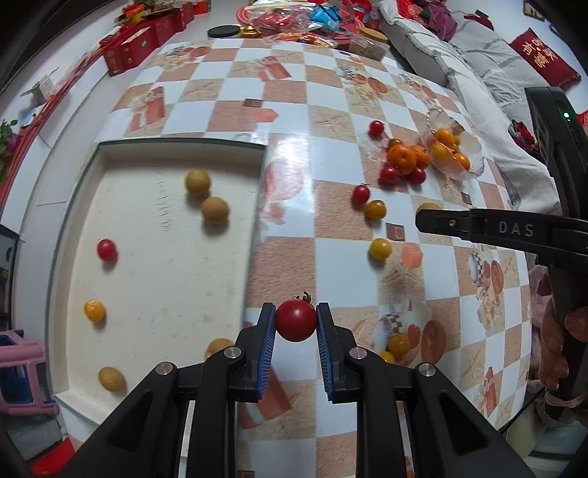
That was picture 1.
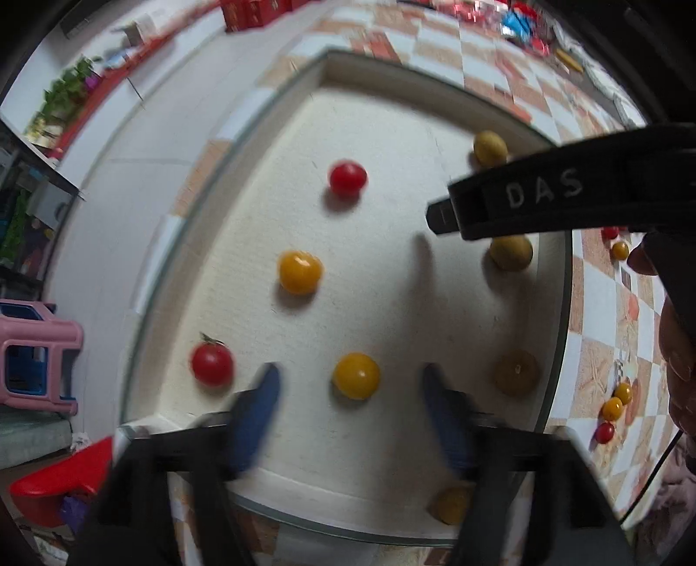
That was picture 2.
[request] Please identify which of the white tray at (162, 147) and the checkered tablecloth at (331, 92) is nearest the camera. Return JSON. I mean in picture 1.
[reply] {"answer": "white tray"}
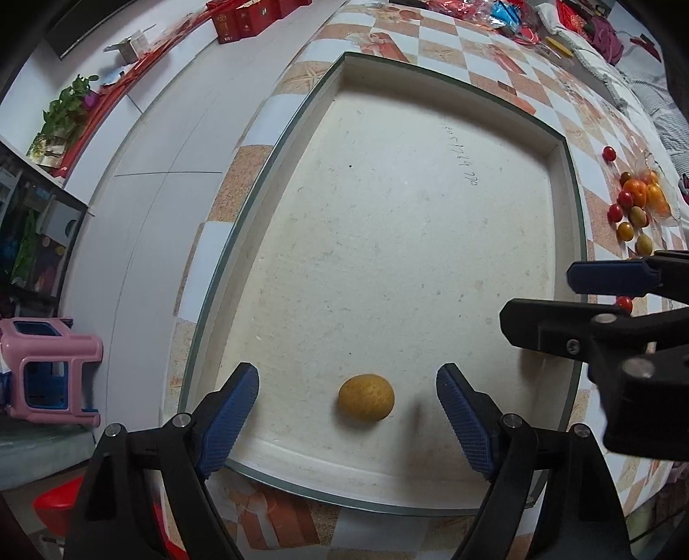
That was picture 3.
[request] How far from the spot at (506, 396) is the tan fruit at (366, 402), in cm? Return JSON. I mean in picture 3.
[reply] {"answer_cm": 9.5}
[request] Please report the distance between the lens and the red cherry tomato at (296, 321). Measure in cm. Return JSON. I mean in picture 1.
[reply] {"answer_cm": 10.4}
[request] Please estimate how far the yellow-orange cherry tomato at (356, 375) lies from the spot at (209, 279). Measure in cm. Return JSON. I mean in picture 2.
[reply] {"answer_cm": 9.4}
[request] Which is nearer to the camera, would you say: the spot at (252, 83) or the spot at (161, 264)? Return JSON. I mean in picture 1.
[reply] {"answer": "spot at (161, 264)"}
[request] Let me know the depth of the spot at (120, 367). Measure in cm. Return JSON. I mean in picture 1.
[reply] {"answer_cm": 14.2}
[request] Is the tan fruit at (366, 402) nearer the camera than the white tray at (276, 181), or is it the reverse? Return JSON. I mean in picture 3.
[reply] {"answer": "tan fruit"}
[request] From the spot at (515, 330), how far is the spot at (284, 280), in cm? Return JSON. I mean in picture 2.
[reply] {"answer_cm": 13.8}
